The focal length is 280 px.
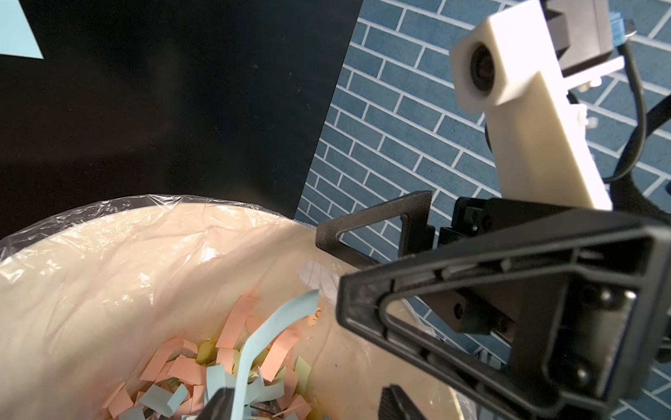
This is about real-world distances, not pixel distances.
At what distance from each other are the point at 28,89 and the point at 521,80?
244 millimetres

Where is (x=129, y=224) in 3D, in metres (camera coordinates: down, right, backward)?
(0.009, -0.132, -0.170)

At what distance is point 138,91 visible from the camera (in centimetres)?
19.4

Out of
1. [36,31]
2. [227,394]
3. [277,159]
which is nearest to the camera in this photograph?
[227,394]

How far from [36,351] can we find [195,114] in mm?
185

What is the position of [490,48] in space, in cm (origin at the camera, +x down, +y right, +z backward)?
(-5.7, 5.8, -11.9)

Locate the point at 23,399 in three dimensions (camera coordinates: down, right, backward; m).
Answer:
(0.101, -0.179, -0.140)

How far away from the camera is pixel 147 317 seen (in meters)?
0.211

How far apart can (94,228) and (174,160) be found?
9.8cm

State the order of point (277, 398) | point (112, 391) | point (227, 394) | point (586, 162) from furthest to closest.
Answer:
point (277, 398) > point (112, 391) > point (586, 162) > point (227, 394)

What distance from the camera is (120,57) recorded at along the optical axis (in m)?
0.178

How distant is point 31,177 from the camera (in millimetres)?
167

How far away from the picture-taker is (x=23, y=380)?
0.138 m

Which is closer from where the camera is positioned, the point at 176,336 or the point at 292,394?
the point at 176,336

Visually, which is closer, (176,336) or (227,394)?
(227,394)

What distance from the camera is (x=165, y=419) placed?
0.079 meters

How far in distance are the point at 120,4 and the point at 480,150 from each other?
0.544 m

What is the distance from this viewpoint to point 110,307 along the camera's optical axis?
0.591ft

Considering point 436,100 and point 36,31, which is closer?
point 36,31

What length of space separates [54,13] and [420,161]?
1.843 ft

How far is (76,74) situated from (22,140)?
0.049 meters

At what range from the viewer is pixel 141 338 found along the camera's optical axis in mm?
216

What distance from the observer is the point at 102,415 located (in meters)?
0.212
